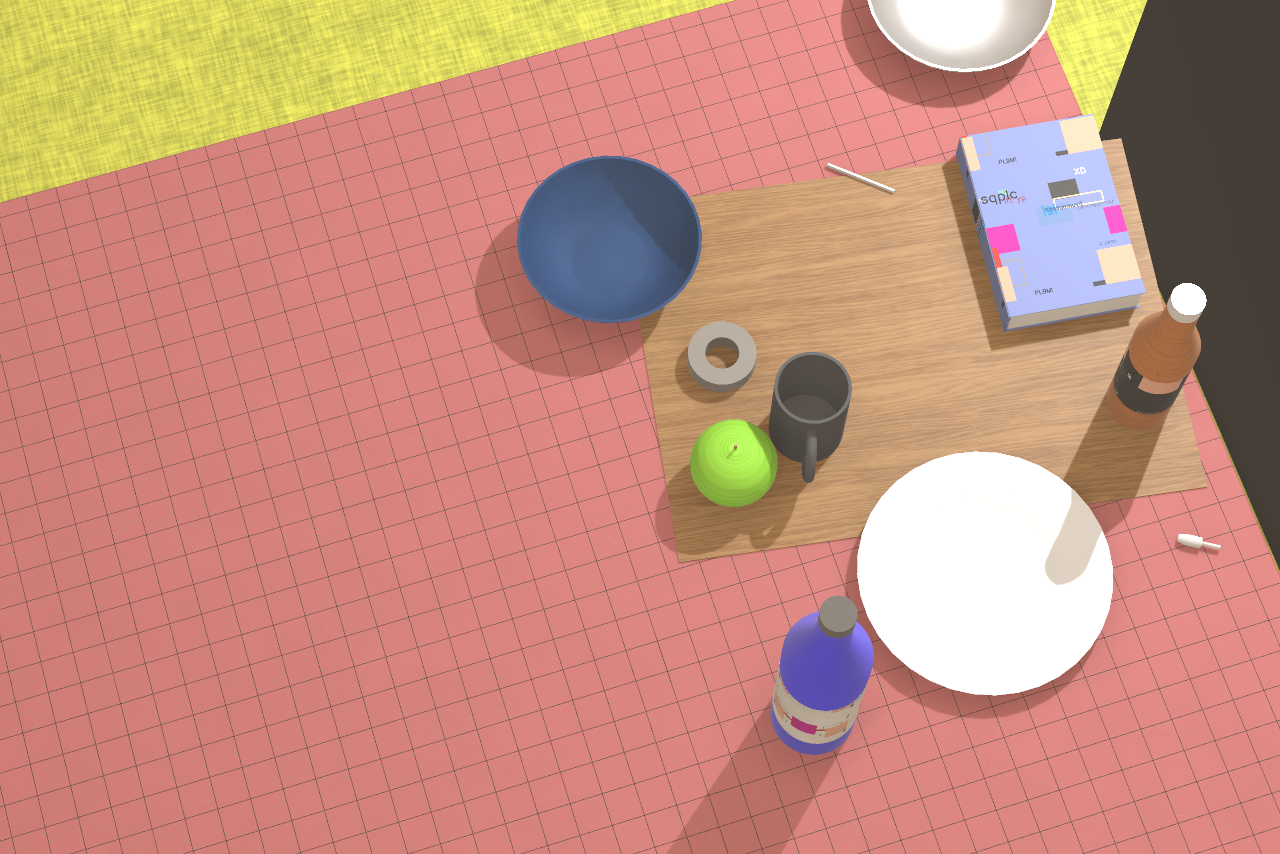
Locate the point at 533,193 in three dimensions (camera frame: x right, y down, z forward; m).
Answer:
(-0.101, -0.221, 2.408)

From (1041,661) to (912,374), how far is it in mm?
302

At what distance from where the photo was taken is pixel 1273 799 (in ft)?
7.394

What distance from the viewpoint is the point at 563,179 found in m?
2.424

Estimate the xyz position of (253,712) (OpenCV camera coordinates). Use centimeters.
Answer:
(-34.5, 25.5, 227.9)

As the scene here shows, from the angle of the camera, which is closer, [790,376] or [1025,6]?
[790,376]

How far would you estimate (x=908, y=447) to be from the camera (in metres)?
2.372

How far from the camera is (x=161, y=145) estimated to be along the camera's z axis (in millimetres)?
3168

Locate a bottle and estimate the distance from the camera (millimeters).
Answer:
(821, 678), 2076 millimeters

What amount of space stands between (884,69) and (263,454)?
28.28 inches

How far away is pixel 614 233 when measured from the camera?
2447 millimetres

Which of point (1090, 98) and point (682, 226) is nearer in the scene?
point (682, 226)

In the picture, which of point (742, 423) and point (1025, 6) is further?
point (1025, 6)

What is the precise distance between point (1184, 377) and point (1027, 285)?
19.2 centimetres

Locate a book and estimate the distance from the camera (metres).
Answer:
(1049, 222), 2.419 metres

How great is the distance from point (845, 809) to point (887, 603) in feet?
0.626

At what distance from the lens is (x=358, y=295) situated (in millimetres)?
2428

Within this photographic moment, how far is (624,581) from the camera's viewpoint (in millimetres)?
2325

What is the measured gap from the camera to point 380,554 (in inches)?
91.87
